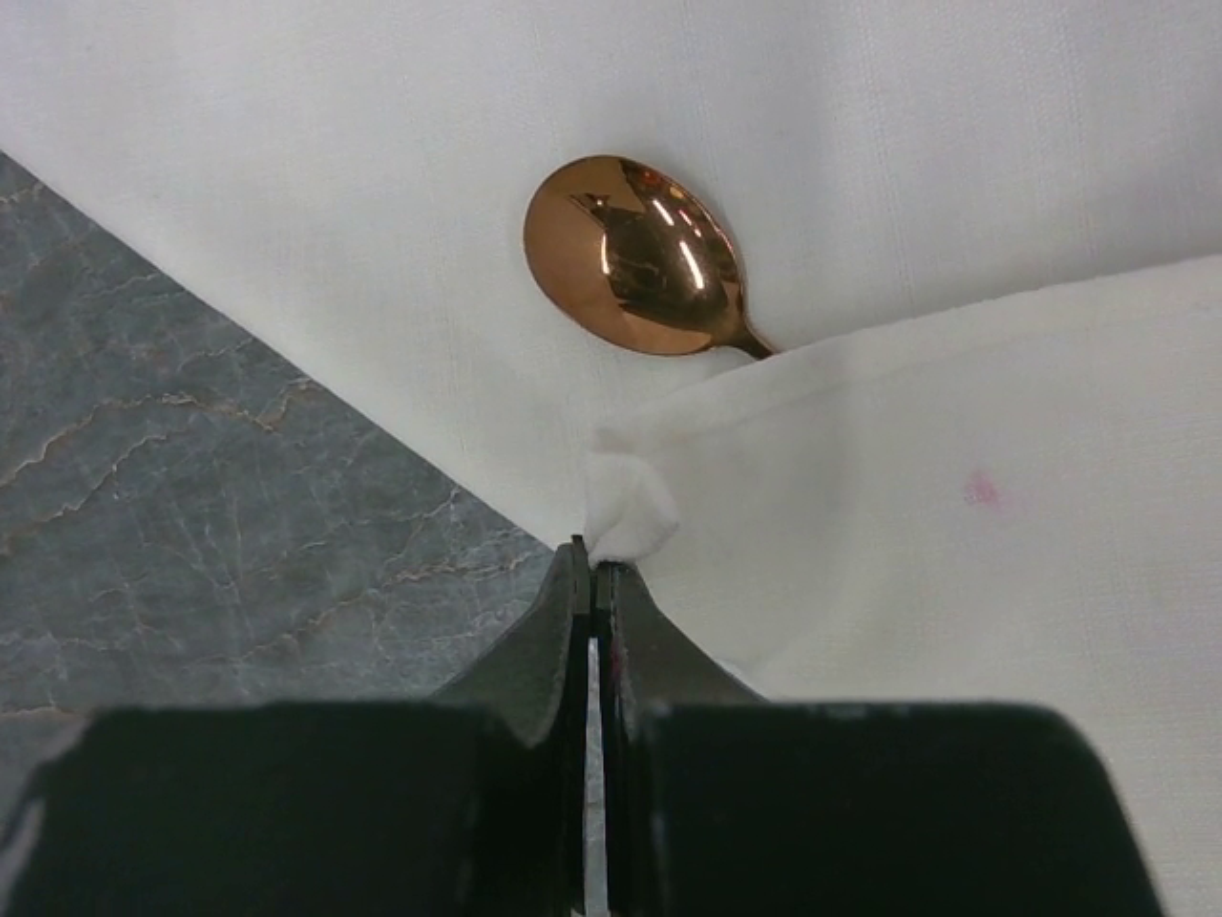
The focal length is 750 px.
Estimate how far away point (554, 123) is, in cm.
18.9
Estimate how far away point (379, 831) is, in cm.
3.1
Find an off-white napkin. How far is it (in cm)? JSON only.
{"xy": [965, 501], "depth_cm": 16.8}
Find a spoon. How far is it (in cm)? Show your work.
Location: (625, 249)
Edges: (551, 177), (718, 344)
Apparent span = sqrt((718 - 551)^2 + (344 - 177)^2) = 236 px
True span: about 5.4 cm
Depth = focal length * true span / apparent span = 750 * 5.4 / 236 = 17.2 cm
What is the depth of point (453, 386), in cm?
20.7
